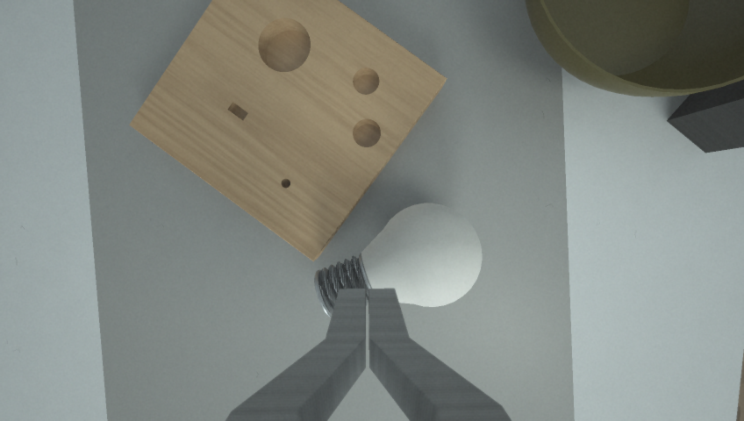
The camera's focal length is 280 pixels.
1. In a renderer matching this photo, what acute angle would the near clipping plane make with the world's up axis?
around 87°
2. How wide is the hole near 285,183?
around 0.5 centimeters
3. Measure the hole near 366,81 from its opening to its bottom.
around 0.8 centimeters
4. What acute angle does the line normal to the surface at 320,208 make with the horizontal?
around 90°
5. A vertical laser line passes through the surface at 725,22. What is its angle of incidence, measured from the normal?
around 49°
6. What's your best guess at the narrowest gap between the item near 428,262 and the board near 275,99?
around 0.9 centimeters
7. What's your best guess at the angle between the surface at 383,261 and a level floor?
around 35°
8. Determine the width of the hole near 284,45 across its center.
around 2.9 centimeters
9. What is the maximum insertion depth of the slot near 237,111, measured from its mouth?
around 0.6 centimeters
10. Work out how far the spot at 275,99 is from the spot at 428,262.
around 12.0 centimeters
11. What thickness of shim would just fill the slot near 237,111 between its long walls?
around 0.5 centimeters
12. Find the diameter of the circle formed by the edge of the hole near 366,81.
around 1.5 centimeters
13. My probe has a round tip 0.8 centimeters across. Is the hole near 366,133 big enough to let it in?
yep
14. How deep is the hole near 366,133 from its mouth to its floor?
around 1.0 centimeters
